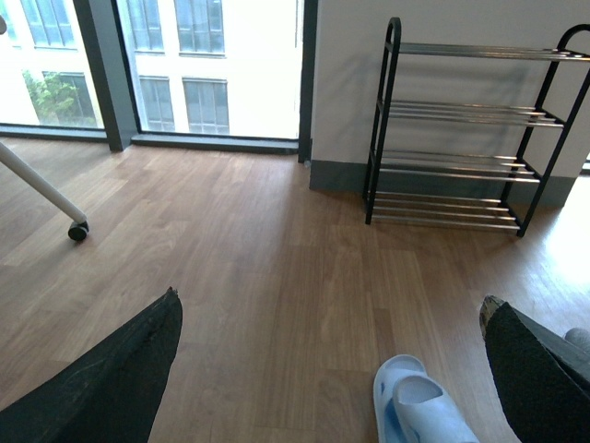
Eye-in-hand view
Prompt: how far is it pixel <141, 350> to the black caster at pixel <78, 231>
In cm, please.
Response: 112.4 cm

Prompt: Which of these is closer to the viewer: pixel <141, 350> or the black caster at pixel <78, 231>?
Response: I'd say pixel <141, 350>.

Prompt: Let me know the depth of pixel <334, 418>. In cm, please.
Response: 59.2 cm from the camera.

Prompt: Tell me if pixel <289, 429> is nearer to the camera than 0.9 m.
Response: Yes.

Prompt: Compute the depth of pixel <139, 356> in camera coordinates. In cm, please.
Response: Close to 7.7 cm.

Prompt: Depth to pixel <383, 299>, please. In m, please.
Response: Around 0.820 m.

